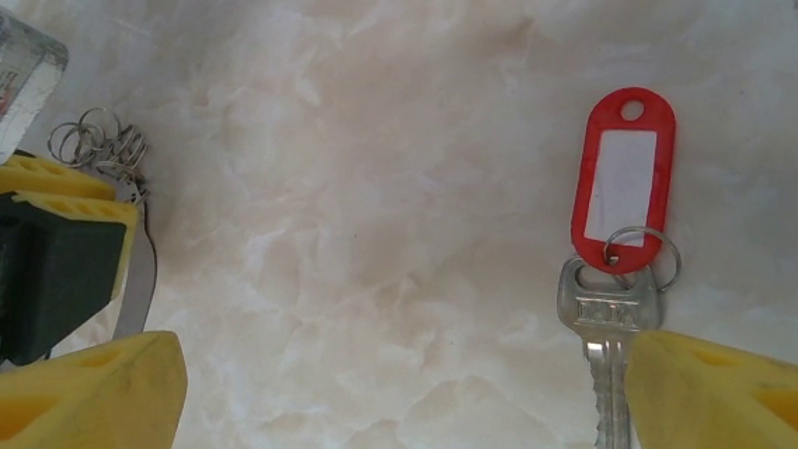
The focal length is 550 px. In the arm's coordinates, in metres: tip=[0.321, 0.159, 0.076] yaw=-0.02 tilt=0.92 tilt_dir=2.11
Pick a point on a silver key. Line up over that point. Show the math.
Silver key: pixel (606, 319)
Going straight down, the gripper lands at: (548, 342)
Error right in the image ≈ 0.015 m
Error up in the image ≈ 0.005 m
Image right, in the arm's axes = (cos(yaw), sin(yaw)) = (cos(-0.02), sin(-0.02)) = (1.000, -0.020)
Image up, in the arm's axes = (-sin(yaw), cos(yaw)) = (0.020, 1.000)
Move = error right · image right + error up · image up = 0.015 · (1.000, -0.020) + 0.005 · (0.020, 1.000) = (0.015, 0.005) m
New position = tip + move = (0.321, 0.159) + (0.015, 0.005) = (0.336, 0.164) m
Length of the move = √(0.015² + 0.005²) = 0.016 m
Lined up to begin with (within 0.02 m)? 0.016 < 0.02, so yes
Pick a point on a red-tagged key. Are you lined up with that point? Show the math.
Red-tagged key: pixel (631, 126)
Going straight down, the gripper lands at: (548, 342)
Error right in the image ≈ 0.027 m
Error up in the image ≈ 0.055 m
Image right, in the arm's axes = (cos(yaw), sin(yaw)) = (cos(-0.02), sin(-0.02)) = (1.000, -0.020)
Image up, in the arm's axes = (-sin(yaw), cos(yaw)) = (0.020, 1.000)
Move = error right · image right + error up · image up = 0.027 · (1.000, -0.020) + 0.055 · (0.020, 1.000) = (0.028, 0.054) m
New position = tip + move = (0.321, 0.159) + (0.028, 0.054) = (0.349, 0.213) m
Length of the move = √(0.028² + 0.054²) = 0.061 m
Lined up (within 0.02 m)? 0.061 ≥ 0.02, so no
